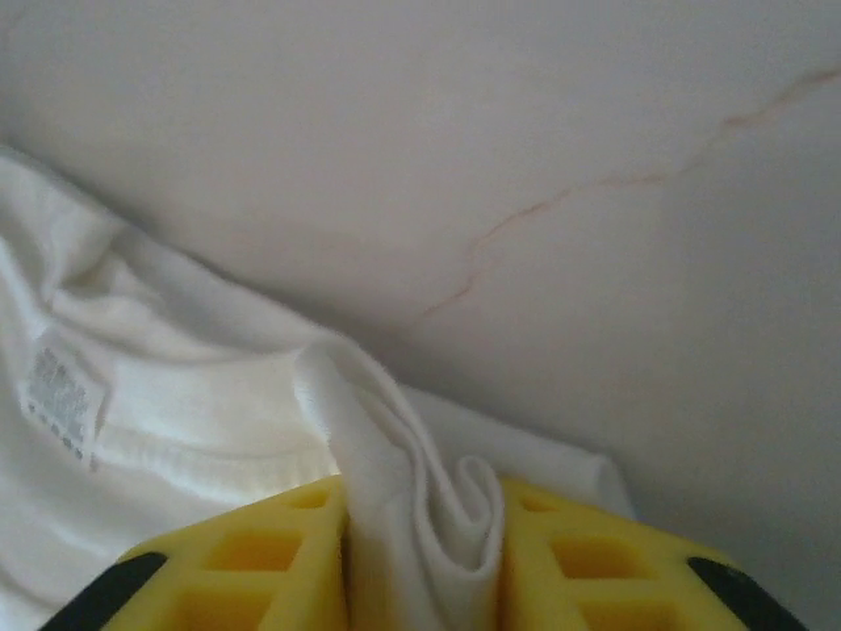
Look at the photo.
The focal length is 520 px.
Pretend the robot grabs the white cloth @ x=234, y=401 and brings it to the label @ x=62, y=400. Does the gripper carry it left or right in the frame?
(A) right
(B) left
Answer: B
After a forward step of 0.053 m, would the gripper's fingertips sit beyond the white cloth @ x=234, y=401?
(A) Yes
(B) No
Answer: A
